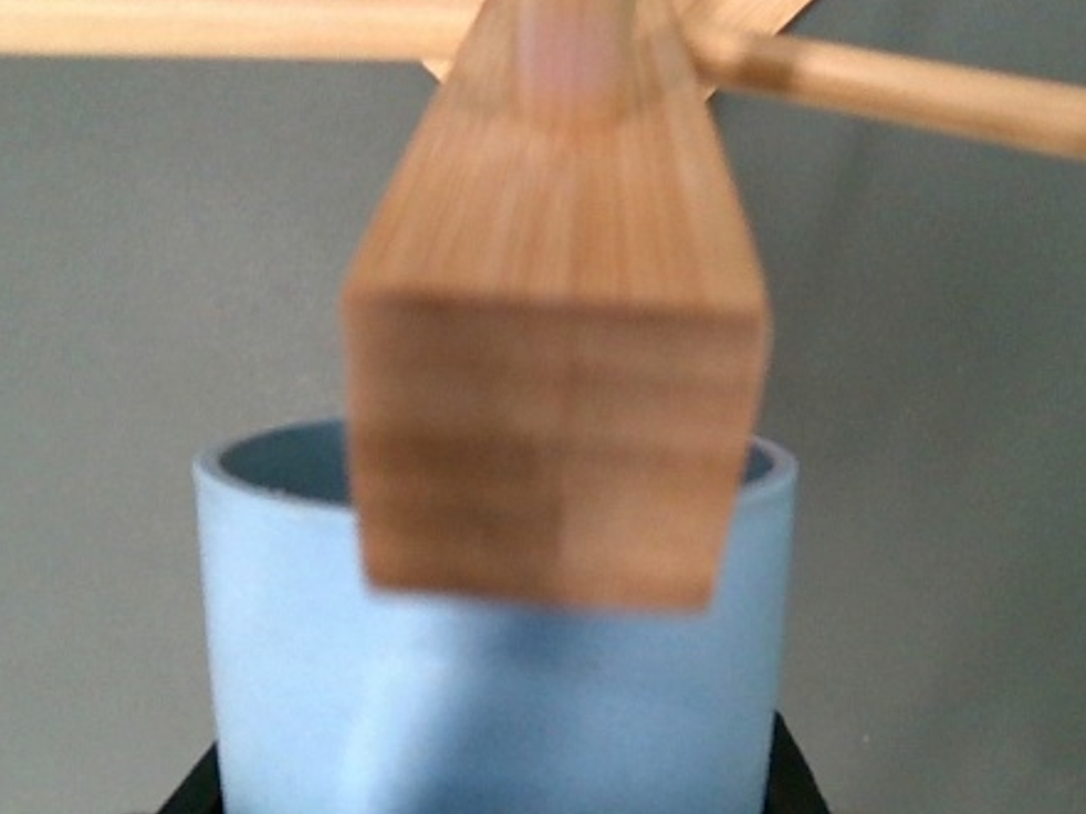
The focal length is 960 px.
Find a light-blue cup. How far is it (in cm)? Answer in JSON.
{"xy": [493, 802], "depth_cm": 9.9}
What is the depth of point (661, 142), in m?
0.080
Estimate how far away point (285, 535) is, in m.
0.097
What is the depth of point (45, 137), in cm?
39.8
